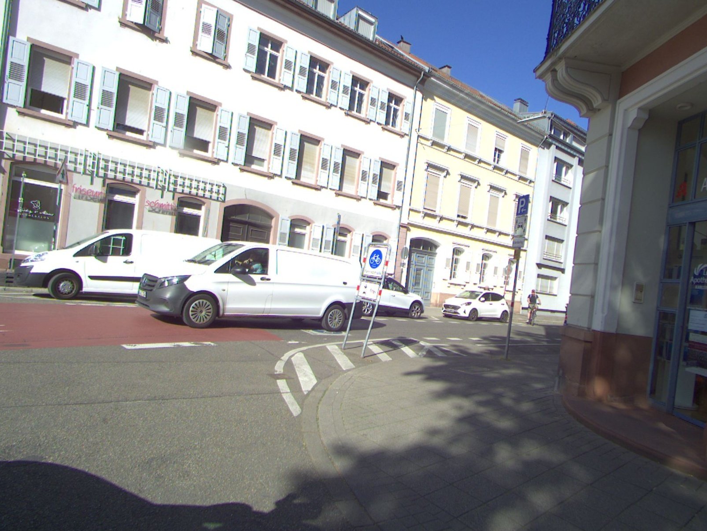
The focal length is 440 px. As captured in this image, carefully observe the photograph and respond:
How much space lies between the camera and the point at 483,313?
20.7m

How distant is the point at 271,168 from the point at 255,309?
10.7 metres

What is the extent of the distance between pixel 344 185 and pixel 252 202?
492 cm

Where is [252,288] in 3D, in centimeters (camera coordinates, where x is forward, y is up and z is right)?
(948, -48, -218)

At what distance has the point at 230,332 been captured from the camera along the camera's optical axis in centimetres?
894

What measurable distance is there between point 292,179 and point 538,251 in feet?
64.4

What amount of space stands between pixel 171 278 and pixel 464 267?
2073cm

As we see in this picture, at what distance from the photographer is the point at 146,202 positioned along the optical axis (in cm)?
1629

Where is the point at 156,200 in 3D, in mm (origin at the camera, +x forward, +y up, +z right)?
(16510, 2311, -7299)

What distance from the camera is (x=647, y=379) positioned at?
5.24m

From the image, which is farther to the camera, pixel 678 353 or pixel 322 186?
pixel 322 186

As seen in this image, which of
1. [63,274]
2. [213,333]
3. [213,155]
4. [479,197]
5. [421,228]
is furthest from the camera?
[479,197]

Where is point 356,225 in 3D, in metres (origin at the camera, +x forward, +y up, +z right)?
(21.78, 1.93, 0.17)

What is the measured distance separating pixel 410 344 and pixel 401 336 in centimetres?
127

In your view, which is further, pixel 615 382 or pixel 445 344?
pixel 445 344

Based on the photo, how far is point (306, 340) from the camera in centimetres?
942

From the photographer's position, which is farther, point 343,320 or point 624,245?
point 343,320

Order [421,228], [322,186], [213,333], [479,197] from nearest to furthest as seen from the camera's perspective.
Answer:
[213,333] → [322,186] → [421,228] → [479,197]

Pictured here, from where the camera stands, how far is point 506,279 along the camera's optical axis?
991 inches

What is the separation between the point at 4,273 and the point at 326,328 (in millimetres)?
10602

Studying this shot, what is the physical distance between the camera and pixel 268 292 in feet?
31.9

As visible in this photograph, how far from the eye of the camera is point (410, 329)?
13860 mm

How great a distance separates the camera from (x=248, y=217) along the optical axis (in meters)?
22.1
